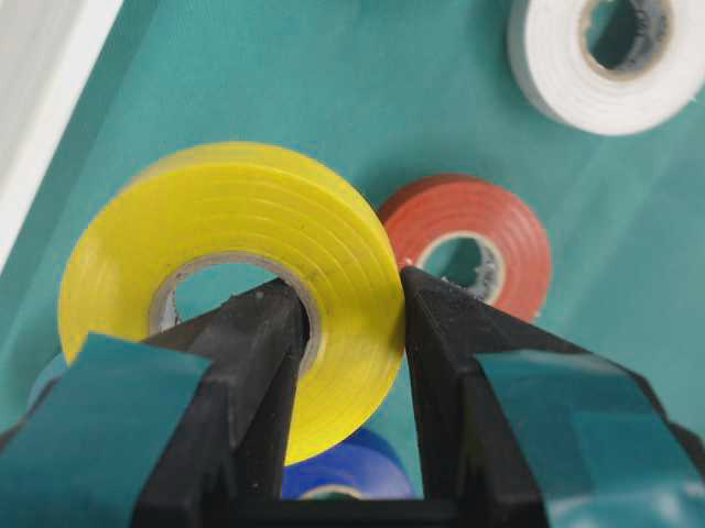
Let me know the depth of pixel (133, 334). Use a full sentence.
Answer:
As far as I can tell, pixel (133, 334) is 148 mm from the camera.
What depth would a depth sensor at the camera report for pixel (325, 215)? Use a full sentence.
Answer:
The distance from the camera to pixel (325, 215) comes out to 137 mm.
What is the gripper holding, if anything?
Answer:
The gripper is holding a yellow roll of tape.
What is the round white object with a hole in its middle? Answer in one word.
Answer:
Tape
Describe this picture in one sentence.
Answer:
A gripper with dark and teal fingers holds a yellow roll of tape above a teal surface, where red, white and blue rolls of tape are lying.
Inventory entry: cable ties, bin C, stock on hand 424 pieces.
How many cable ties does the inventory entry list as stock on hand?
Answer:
The entry lists 424 pieces.
How far from the camera would you say the spot seen at (238, 220) is? Use a full sentence.
Answer:
The image puts the spot seen at (238, 220) at a depth of 136 mm.
